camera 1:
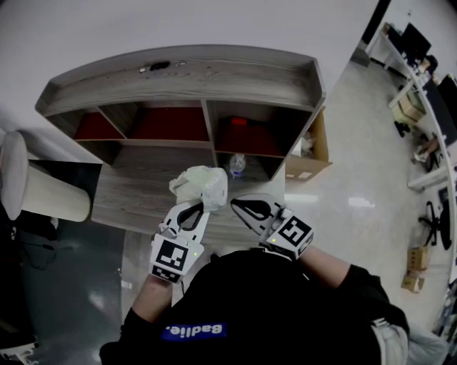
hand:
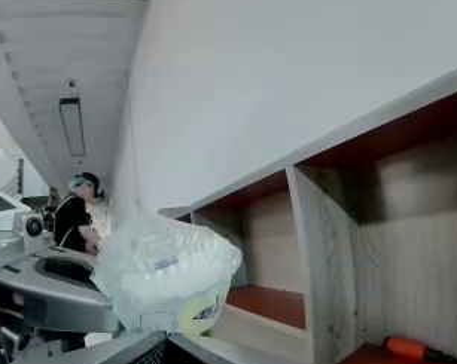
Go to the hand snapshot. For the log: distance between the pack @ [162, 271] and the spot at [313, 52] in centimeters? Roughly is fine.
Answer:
44 centimetres
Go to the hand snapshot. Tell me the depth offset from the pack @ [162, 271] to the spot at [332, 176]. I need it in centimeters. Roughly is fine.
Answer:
20 centimetres
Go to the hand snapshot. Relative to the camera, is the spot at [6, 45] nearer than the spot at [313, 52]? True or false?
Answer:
false
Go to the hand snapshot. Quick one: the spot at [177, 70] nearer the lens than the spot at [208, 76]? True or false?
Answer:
false
